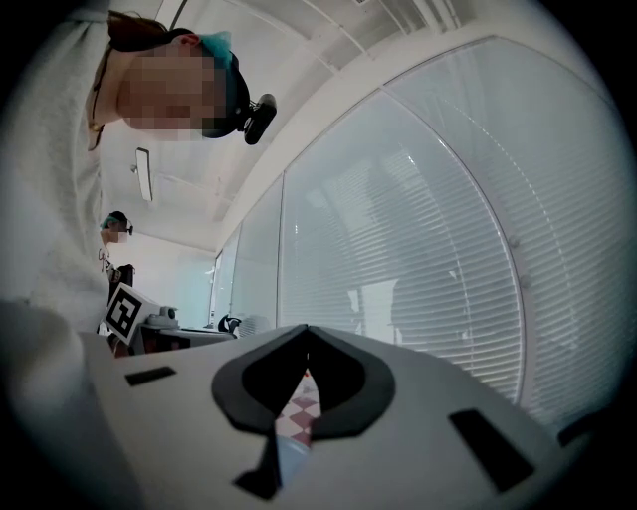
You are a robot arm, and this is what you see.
> Determine whether the point at (268,327) is positioned farther from the camera than the point at (205,274).
No.
> how far is the point at (268,327) from the point at (276,264) in real life
Roughly is fine.
About 0.44 meters.
> Checking: how far is the point at (435,238) from the point at (270,301)? Roughly is fine.
About 0.98 meters.
> If I drew a straight line from the point at (205,305) to the point at (205,274), how long would it be? Roughly is fine.
About 0.67 meters.
